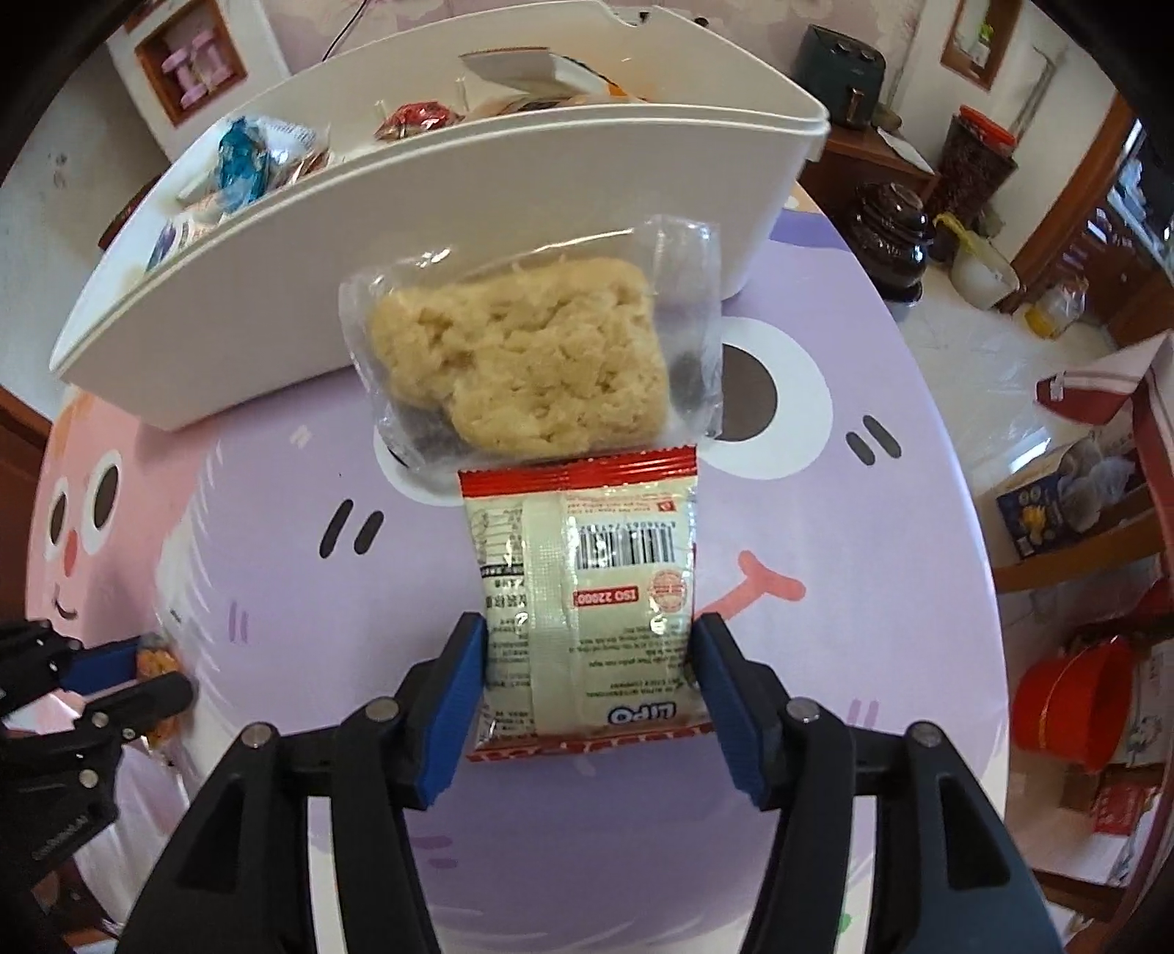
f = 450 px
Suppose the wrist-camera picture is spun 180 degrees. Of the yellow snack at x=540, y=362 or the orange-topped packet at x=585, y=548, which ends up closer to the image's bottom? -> The yellow snack.
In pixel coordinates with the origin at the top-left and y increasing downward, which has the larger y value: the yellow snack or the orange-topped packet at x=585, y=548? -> The orange-topped packet.
